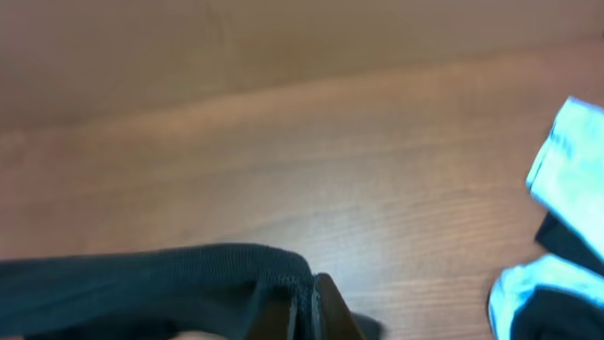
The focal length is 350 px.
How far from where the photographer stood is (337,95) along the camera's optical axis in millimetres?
637

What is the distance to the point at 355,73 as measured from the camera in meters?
0.65

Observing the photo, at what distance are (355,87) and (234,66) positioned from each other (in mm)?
219

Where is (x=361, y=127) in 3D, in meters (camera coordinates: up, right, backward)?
(0.073, 0.101, -0.602)

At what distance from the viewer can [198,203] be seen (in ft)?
1.90

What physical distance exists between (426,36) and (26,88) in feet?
2.22

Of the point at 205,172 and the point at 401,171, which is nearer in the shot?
the point at 401,171

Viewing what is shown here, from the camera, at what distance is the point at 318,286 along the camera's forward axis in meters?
0.08

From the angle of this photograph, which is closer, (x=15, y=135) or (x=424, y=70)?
(x=424, y=70)

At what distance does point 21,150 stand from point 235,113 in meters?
0.42

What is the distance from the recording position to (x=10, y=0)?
436mm

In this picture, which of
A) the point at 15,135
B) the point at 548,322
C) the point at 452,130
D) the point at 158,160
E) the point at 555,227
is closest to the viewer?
the point at 548,322

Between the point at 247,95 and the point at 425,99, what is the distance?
32.3cm

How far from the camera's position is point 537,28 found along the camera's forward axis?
1.978 ft

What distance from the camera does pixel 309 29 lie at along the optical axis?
0.55m

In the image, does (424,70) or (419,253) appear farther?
(424,70)

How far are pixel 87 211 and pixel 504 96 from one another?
2.418ft

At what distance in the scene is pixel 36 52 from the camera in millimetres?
515

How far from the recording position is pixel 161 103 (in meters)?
0.67

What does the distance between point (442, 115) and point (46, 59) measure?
0.64 m

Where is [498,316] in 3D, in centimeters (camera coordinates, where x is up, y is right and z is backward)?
(-18.3, 24.5, -44.0)

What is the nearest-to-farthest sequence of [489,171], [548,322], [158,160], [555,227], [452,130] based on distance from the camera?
[548,322]
[555,227]
[489,171]
[452,130]
[158,160]

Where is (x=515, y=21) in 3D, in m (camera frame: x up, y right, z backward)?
(0.250, 0.359, -0.581)
